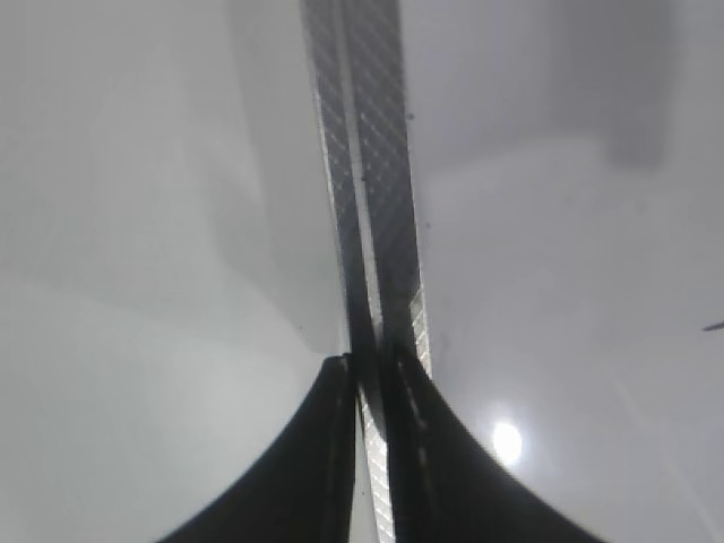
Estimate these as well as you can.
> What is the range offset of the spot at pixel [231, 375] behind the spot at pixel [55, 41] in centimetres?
3.1 cm
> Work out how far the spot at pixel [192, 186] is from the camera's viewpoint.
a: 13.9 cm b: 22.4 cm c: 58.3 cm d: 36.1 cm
a: 13.9 cm
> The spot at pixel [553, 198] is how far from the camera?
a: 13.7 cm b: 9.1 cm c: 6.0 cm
a: 13.7 cm
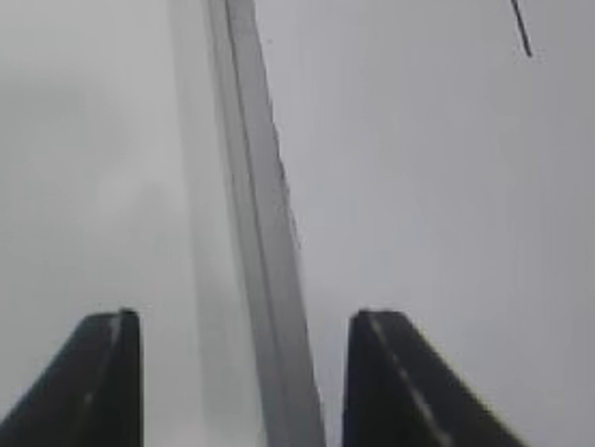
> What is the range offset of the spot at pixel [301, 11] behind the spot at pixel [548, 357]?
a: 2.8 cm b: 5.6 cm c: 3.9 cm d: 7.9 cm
d: 7.9 cm
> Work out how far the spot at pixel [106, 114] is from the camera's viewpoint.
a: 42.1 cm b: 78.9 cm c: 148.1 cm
a: 42.1 cm
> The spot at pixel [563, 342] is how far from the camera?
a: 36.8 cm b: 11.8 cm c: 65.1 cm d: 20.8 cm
a: 36.8 cm
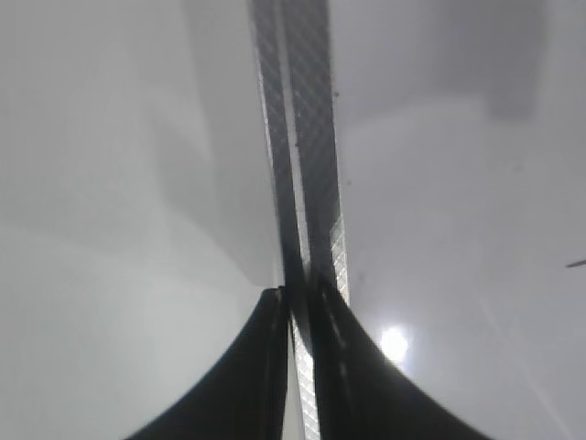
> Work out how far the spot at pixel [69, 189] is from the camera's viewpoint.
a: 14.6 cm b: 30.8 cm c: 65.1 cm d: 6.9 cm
a: 14.6 cm
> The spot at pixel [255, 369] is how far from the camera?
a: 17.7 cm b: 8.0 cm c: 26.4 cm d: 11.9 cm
b: 8.0 cm
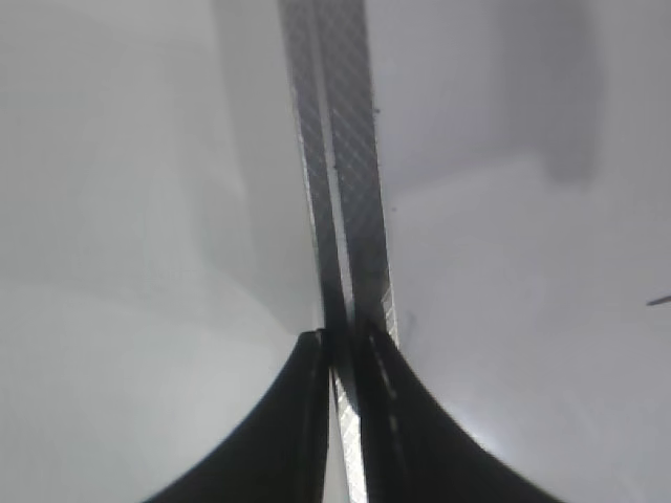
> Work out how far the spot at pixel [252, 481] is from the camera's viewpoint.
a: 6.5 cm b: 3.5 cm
a: 6.5 cm
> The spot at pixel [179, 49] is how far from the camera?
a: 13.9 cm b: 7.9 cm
a: 13.9 cm
